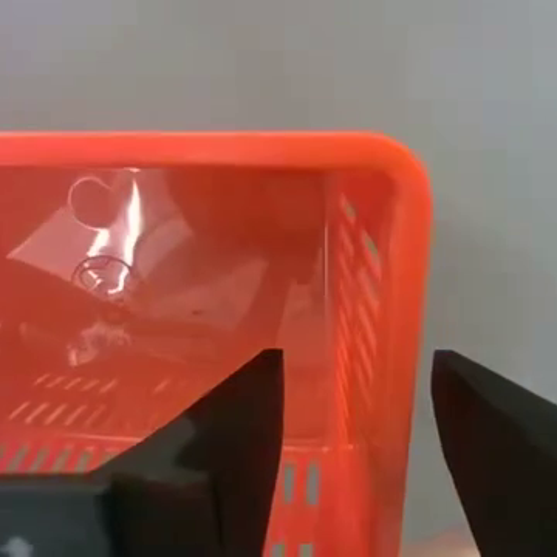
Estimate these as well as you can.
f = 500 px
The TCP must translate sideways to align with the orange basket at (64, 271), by 90 millimeters to the left.
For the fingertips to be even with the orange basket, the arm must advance 54 millimeters.
